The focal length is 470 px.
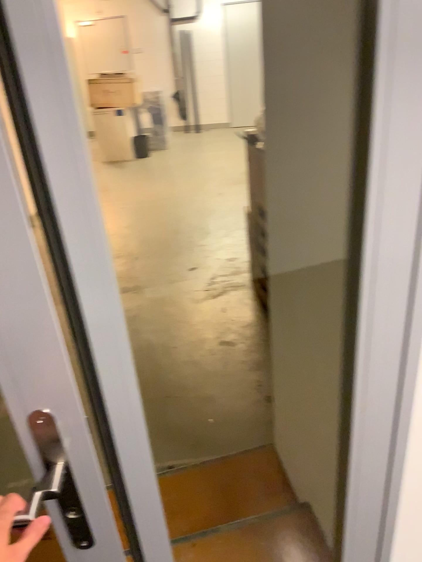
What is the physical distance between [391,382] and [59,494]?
2.04 feet

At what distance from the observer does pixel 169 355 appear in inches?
122

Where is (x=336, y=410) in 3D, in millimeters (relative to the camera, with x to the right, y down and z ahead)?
(331, 356, 1227)

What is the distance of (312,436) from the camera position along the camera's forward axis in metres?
1.53

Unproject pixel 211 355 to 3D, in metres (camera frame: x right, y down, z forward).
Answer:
(0.01, 0.52, 3.01)

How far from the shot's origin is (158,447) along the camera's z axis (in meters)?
2.38

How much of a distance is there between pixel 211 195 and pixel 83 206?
2.36m

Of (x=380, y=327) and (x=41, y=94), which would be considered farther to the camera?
(x=380, y=327)

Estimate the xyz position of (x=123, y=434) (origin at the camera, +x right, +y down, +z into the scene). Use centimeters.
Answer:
(-15, 29, 83)

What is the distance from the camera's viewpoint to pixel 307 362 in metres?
1.43

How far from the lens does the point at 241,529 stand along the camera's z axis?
170 cm

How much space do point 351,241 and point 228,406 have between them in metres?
1.74

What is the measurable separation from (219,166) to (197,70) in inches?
22.1

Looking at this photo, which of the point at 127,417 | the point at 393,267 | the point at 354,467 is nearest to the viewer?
the point at 393,267

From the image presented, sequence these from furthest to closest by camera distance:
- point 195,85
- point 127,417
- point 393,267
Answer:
point 195,85 > point 127,417 > point 393,267

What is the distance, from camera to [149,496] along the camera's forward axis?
0.89 meters

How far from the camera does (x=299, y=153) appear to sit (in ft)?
3.64

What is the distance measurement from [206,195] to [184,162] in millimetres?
256

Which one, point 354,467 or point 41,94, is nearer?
point 41,94

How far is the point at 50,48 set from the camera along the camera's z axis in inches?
24.0

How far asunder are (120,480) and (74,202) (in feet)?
1.64

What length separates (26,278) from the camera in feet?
1.77

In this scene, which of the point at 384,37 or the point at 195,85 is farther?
the point at 195,85
